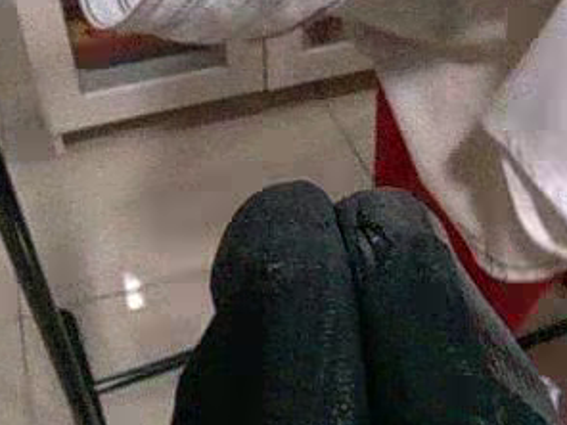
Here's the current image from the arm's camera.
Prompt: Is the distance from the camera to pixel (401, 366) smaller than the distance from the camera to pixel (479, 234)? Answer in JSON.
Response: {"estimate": true}

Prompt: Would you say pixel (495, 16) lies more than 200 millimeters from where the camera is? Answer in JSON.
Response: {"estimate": true}

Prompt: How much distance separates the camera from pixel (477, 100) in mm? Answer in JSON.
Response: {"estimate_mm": 526}

